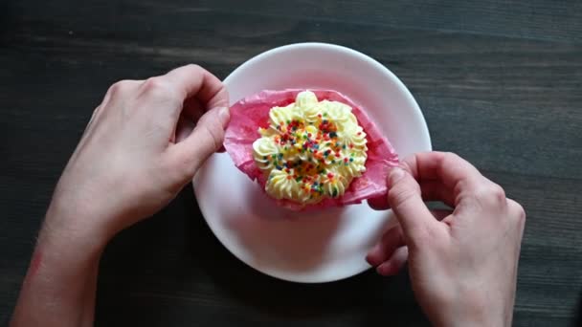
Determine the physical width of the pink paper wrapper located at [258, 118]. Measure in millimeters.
Around 106 millimeters, I'd say.

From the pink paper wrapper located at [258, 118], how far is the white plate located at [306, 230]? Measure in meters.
approx 0.083 meters

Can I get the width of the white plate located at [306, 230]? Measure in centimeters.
About 16.0 centimeters.

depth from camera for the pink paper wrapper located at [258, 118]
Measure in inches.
Maybe 19.4 inches.

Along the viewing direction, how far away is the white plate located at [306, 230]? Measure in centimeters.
It's 50.3 centimeters away.

